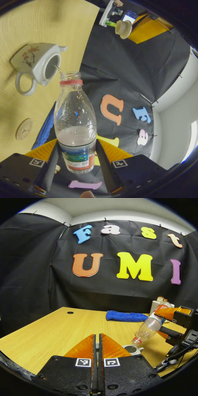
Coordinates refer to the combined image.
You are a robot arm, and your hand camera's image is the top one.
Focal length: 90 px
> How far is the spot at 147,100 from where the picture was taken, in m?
1.562 m
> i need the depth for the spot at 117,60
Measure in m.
1.040 m
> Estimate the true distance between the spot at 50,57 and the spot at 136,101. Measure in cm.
134.6 cm
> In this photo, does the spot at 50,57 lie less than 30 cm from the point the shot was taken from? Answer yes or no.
yes
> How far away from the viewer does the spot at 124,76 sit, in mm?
1218 mm
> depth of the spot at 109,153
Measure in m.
0.092 m
